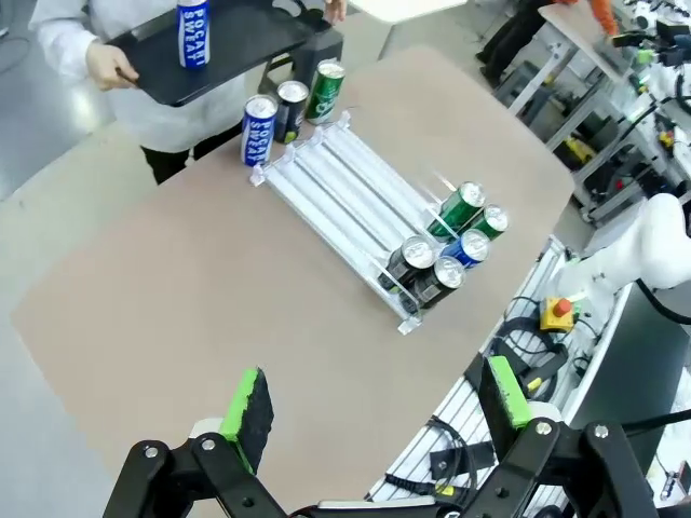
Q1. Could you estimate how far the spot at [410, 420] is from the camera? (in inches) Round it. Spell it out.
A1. Twenty-three inches

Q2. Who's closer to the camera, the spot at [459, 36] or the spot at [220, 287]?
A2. The spot at [220, 287]

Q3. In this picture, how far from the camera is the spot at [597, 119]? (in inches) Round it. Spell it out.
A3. Eighty-six inches

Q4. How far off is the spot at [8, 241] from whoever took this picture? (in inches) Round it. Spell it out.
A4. Forty-nine inches

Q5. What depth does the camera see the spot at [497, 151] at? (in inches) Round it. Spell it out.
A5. Thirty-five inches

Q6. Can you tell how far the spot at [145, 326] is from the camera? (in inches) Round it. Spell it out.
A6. Twenty-one inches

